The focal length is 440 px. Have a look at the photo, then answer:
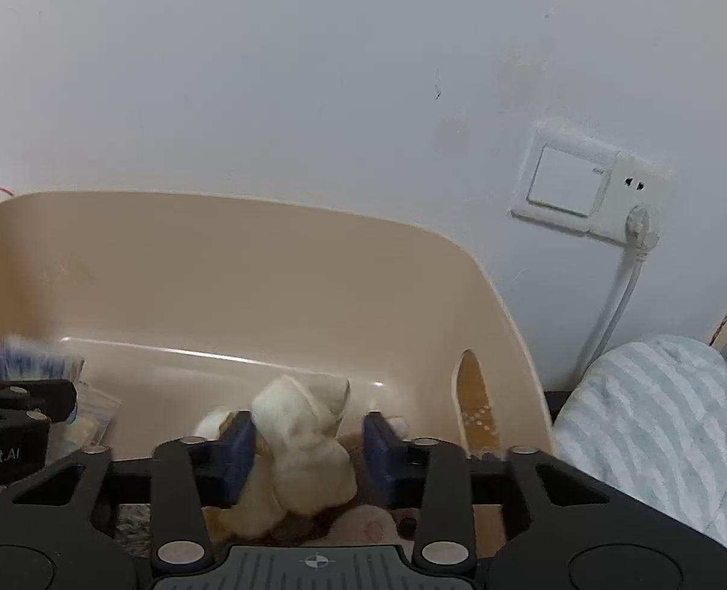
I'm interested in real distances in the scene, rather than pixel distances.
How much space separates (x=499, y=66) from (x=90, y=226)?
0.314m

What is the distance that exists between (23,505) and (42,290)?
259 mm

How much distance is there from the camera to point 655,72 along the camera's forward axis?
30.0 centimetres

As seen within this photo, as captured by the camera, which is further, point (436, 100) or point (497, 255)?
point (497, 255)

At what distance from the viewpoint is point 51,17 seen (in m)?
0.248

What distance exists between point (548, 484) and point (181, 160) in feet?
1.151

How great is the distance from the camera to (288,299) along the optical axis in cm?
26.9

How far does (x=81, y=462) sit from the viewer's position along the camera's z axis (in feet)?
0.243

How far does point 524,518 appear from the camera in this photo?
0.226 ft

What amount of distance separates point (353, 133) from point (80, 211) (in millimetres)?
208

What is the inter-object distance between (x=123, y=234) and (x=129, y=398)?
0.343ft

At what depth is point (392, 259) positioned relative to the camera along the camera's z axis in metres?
0.253

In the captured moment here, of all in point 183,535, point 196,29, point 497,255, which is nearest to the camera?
point 183,535

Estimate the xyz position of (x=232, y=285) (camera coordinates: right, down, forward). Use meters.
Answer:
(-0.079, -0.006, 0.264)

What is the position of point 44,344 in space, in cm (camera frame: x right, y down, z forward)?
(-22.6, 3.3, 26.0)

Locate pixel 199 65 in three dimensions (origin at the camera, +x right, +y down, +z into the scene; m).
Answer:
(-0.120, -0.179, 0.295)

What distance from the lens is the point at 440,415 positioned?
0.232 m

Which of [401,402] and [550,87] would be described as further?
[550,87]

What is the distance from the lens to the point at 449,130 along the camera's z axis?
1.107 ft

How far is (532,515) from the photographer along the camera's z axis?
0.066 m

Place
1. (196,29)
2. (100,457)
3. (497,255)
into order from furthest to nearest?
(497,255)
(196,29)
(100,457)

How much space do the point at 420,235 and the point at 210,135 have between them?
7.83 inches
